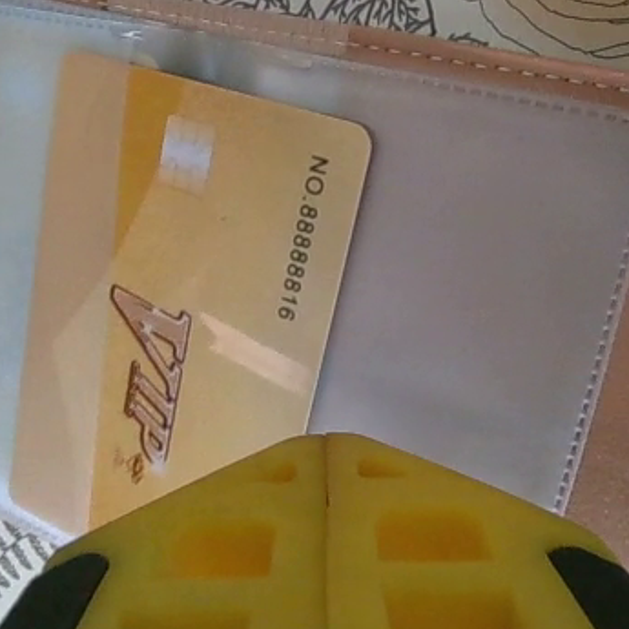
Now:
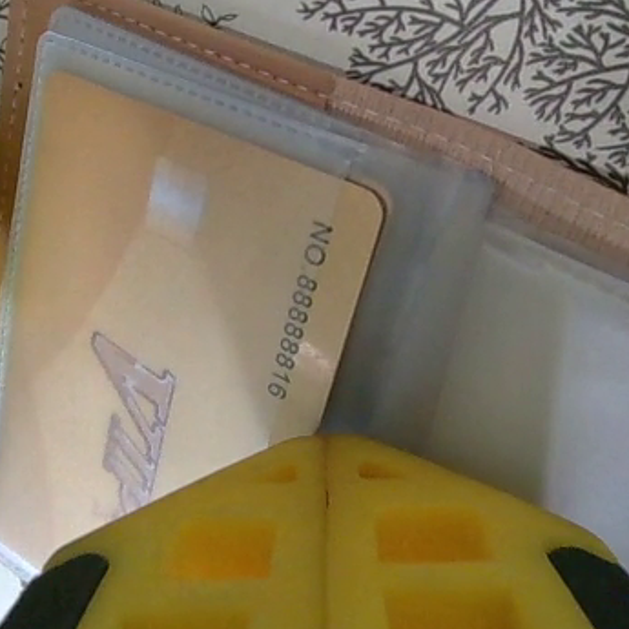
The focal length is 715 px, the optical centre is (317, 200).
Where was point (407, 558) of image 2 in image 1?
on the gripper
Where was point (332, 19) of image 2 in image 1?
out of view
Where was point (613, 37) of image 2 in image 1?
out of view
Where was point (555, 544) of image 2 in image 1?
on the gripper
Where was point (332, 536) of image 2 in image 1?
on the gripper
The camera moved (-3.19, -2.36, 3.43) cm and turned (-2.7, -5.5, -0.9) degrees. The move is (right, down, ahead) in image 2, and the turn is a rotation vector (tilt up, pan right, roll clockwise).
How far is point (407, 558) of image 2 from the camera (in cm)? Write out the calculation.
Match in image 1: it moves with the camera, so can't triangulate
Depth by eye ≈ 7.3 cm
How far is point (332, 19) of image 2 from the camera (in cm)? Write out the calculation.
Match in image 1: out of view, so can't triangulate
Depth by eye ≈ 9.2 cm
